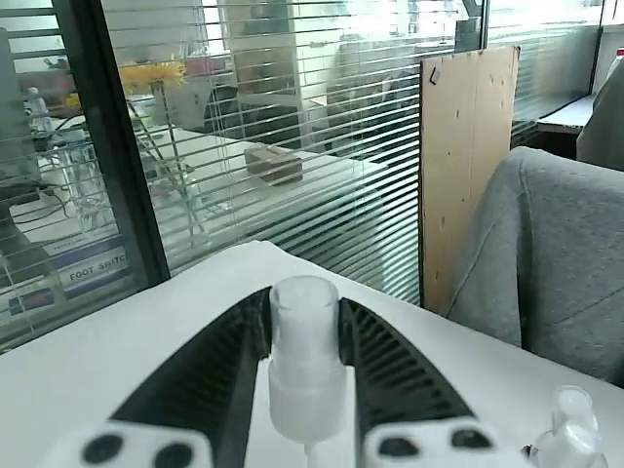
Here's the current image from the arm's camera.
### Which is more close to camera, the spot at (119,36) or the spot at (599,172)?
The spot at (599,172).

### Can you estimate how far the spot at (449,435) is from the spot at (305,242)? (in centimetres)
93.5cm.

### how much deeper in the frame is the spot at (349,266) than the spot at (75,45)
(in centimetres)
57.5cm.

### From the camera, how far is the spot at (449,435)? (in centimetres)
7.5cm.

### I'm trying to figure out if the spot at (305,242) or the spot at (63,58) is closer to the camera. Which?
The spot at (63,58).

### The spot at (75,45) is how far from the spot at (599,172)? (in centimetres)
63.8cm.

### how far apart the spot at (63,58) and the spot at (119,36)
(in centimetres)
8.3cm.

